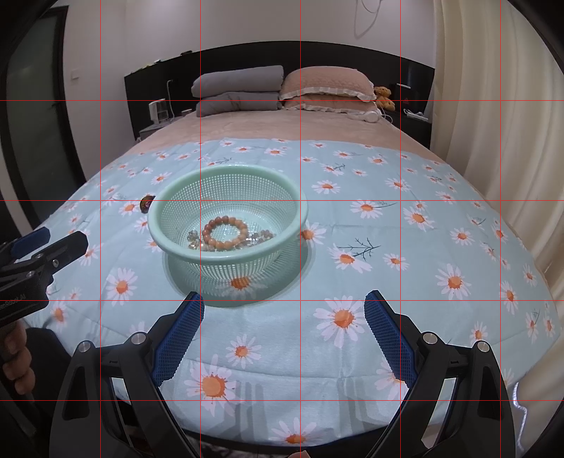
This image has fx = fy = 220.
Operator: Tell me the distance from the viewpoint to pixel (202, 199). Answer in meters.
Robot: roughly 0.347m
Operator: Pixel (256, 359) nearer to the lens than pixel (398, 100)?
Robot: yes
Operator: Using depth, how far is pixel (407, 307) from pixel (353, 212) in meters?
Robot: roughly 0.196m
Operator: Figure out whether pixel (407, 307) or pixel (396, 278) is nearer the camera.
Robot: pixel (407, 307)
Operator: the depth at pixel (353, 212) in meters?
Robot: roughly 0.370m
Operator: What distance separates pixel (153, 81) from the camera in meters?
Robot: roughly 1.443m
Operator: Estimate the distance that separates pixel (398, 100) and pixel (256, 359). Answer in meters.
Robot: roughly 2.041m
